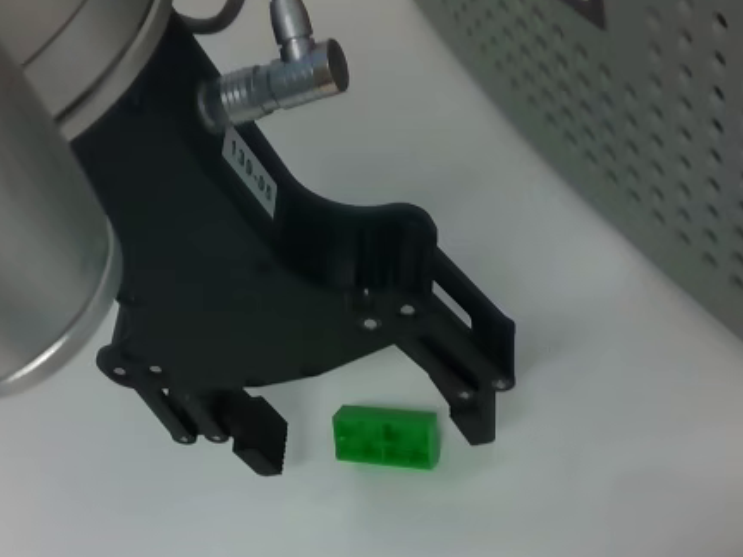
Q1. The small green block length? Report lengths in m.
A1. That's around 0.034 metres.

Q2. Say the depth of the small green block. Report lengths in m.
A2. About 0.321 metres from the camera.

Q3. the small green block, width
Report lengths in m.
A3. It measures about 0.018 metres.

